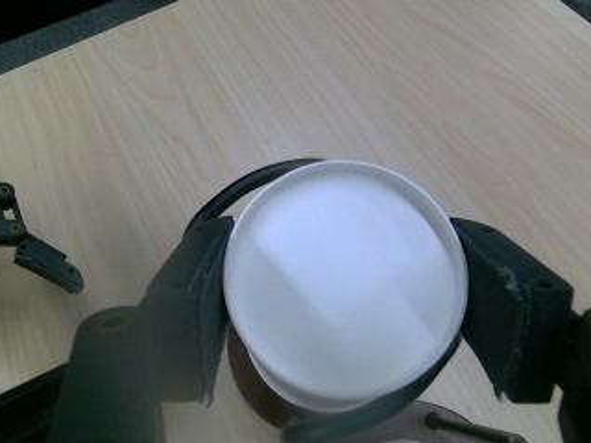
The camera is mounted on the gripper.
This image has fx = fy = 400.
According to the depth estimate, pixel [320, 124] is 31.4 centimeters from the camera.
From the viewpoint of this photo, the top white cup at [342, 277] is 8.5 centimeters away.
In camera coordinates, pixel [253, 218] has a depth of 8.9 centimeters.
